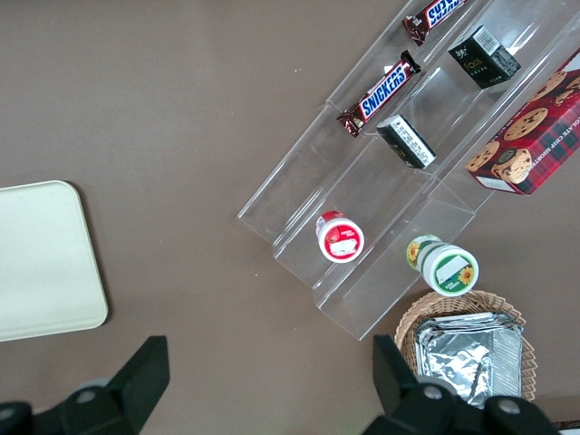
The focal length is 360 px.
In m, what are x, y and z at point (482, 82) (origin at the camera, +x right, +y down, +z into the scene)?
(0.242, -0.172, 0.469)

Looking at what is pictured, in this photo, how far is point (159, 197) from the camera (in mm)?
587

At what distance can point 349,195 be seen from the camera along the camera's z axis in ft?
1.944

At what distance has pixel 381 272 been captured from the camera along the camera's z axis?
529mm

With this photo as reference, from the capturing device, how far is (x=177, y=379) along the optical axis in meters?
0.659

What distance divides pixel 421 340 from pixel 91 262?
21.86 inches

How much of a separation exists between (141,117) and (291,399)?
0.550 m

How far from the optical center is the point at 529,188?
14.06 inches

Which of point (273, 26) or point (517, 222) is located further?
point (517, 222)

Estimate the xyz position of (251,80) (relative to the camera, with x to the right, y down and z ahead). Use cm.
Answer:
(-6.8, -20.9, 55.8)

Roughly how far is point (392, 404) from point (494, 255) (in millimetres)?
596

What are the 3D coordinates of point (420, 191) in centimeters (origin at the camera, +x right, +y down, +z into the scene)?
(16.9, -3.1, 48.7)

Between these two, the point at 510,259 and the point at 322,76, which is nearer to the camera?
the point at 322,76

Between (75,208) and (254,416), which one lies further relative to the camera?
(254,416)

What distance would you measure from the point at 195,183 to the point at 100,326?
11.93 inches

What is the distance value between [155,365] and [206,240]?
19.13 inches

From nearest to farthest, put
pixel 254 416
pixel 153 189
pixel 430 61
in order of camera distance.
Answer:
pixel 430 61 < pixel 153 189 < pixel 254 416

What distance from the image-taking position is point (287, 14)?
21.44 inches

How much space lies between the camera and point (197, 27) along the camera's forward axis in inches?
21.36

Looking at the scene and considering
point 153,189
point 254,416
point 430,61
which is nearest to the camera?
point 430,61

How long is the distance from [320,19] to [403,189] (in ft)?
0.967

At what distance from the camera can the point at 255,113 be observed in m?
0.568

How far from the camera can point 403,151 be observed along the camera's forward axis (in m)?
0.445
